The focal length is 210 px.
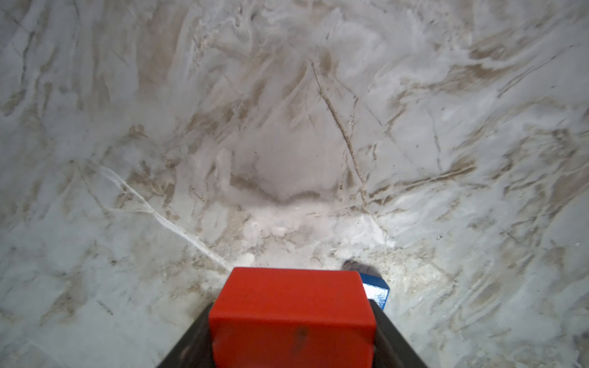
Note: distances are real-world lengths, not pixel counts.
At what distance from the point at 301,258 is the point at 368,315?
99mm

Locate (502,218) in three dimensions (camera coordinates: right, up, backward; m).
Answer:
(0.158, -0.025, -0.163)

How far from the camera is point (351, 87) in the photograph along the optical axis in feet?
0.515

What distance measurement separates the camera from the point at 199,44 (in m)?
0.158

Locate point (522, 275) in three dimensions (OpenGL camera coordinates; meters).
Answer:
(0.180, -0.067, -0.167)

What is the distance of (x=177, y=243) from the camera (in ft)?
0.573

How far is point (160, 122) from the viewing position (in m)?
0.165

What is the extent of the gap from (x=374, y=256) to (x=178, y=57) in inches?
8.03

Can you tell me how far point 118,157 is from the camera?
16.9 cm

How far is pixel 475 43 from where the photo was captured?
15.1cm

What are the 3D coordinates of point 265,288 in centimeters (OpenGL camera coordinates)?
(-1.2, -4.1, -8.8)

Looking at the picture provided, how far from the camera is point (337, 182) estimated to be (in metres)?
0.165

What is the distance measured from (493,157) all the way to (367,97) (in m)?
0.101

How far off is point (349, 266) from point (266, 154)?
10.7 cm

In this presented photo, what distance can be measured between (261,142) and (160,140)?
78mm

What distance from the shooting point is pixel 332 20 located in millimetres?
153

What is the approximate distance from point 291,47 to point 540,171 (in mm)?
200

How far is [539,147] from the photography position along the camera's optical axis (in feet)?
0.513
